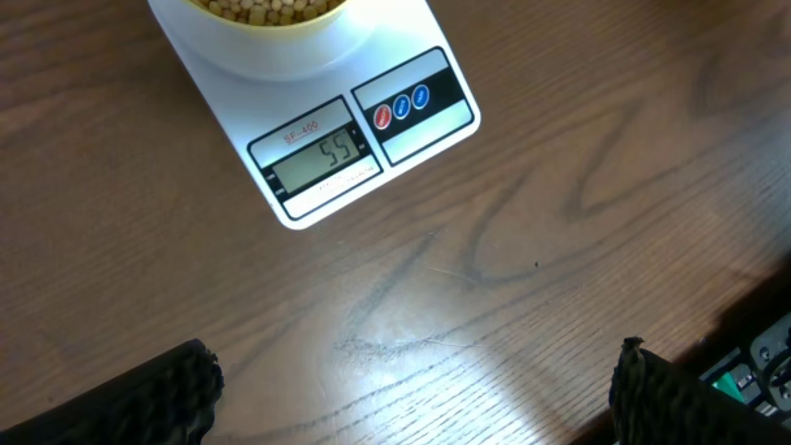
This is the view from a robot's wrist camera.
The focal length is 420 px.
Depth reading at the display (centimeters)? Number only.
=> 27.1
what's the in-plane offset to the scale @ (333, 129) from the tool tip's line
Use centimeters.
=> left 5.4 / up 0.7
Relative to the TCP, is the display off to the right? (yes/no)
=> No.
The scale — how far ahead of the fingertips along the approach axis (centimeters)? Number only.
=> 19.6
